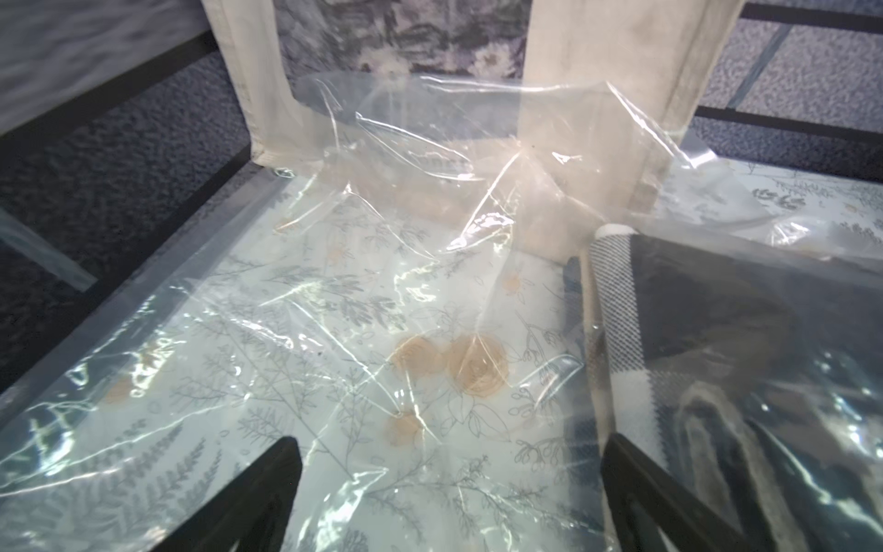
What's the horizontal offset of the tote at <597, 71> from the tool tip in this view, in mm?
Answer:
Measured sideways from the fingers, the position of the tote at <597, 71> is 75mm to the right.
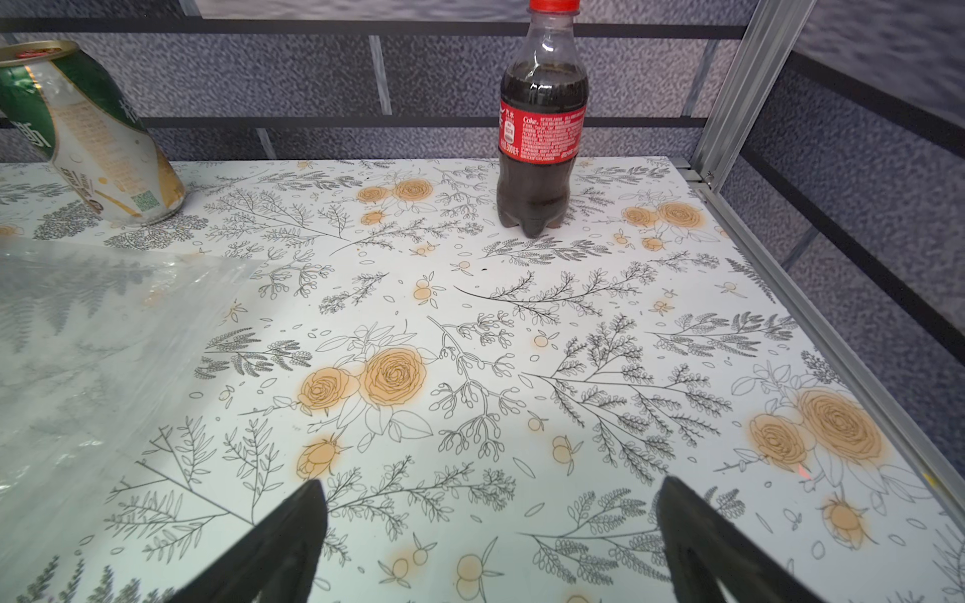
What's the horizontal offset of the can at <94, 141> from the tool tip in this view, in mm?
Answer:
Measured sideways from the fingers, the position of the can at <94, 141> is 294mm to the left.
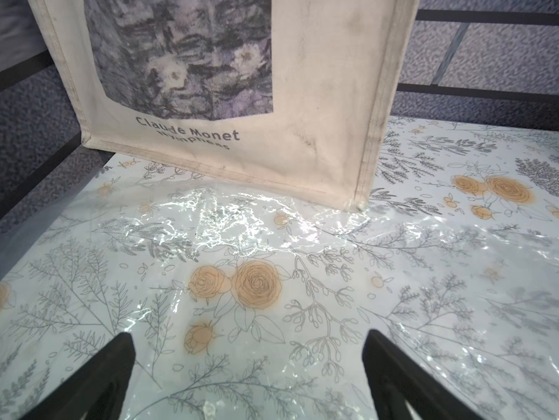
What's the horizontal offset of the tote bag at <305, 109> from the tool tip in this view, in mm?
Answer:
Measured sideways from the fingers, the position of the tote bag at <305, 109> is 50mm to the right.
